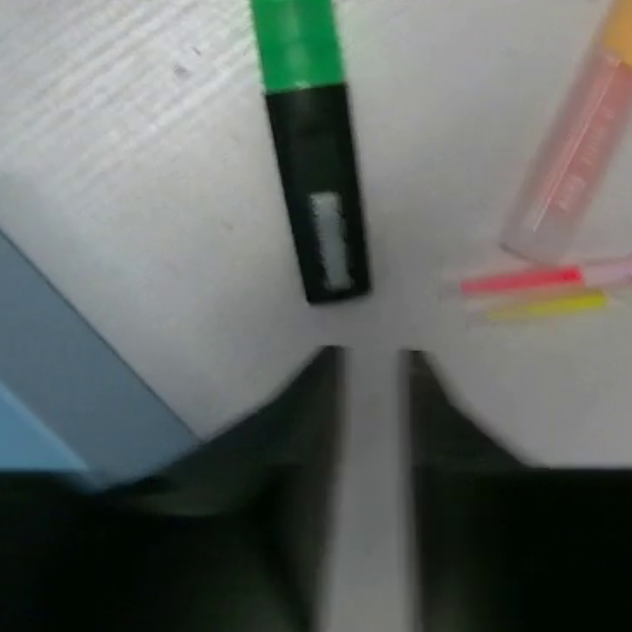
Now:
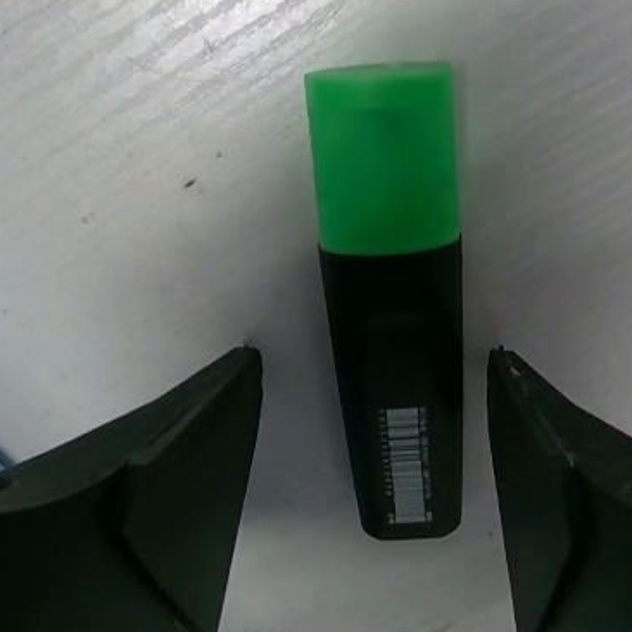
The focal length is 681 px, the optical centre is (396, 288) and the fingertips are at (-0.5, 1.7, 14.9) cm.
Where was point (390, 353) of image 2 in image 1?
[312, 154]
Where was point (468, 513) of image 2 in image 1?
[377, 292]
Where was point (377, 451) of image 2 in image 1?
[310, 228]
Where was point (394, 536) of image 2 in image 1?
[329, 299]
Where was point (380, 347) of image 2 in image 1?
[304, 149]
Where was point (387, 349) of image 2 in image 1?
[310, 151]
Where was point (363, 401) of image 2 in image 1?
[297, 188]
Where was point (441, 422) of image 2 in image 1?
[350, 203]
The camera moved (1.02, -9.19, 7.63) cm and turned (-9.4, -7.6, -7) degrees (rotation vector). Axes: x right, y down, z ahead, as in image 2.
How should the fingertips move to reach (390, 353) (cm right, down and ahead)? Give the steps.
In image 1: (312, 154)
Lens distortion: small
Without the rotation = (312, 154) rotated by (9.4, 7.6, 7) degrees = (426, 30)
Disparity in y = 30 - 353 = -323 px
Pixels from centre = 30 - 288 = -258 px
Depth = (focal length × move down - pixels from centre × move ahead) / disparity = (681 × (-9.19) - (-258) × 7.63) / (-323) = (-6258.39 - (-1968.54)) / (-323) = -4289.85 / (-323) = 13.3 cm
Right of the camera = (x - centre x) × depth / focal length = (390 - 396) × 13.3 / 681 = -0.1 cm
Down from the camera = (y - centre y) × depth / focal length = (353 - 288) × 13.3 / 681 = 1.3 cm
From the fingertips = (right, down, depth) - fingertips = (-0.1, 1.3, 13.3) - (-0.5, 1.7, 14.9) = (0.4, -0.4, -1.6) cm
Would closing now pinch that exact spot? maybe
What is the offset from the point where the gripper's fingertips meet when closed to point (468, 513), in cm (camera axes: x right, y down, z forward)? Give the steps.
In image 1: (377, 292)
Lens distortion: small
Without the rotation = (377, 292) rotated by (9.4, 7.6, 7) degrees = (474, 182)
Disparity in y = 182 - 513 = -331 px
Pixels from centre = 182 - 288 = -106 px
Depth = (focal length × move down - pixels from centre × move ahead) / disparity = (681 × (-9.19) - (-106) × 7.63) / (-331) = (-6258.39 - (-808.78)) / (-331) = -5449.61 / (-331) = 16.5 cm
Right of the camera = (x - centre x) × depth / focal length = (468 - 396) × 16.5 / 681 = 1.7 cm
Down from the camera = (y - centre y) × depth / focal length = (513 - 288) × 16.5 / 681 = 5.5 cm
From the fingertips = (right, down, depth) - fingertips = (1.7, 5.5, 16.5) - (-0.5, 1.7, 14.9) = (2.2, 3.8, 1.6) cm
Would closing now pinch that exact spot? no
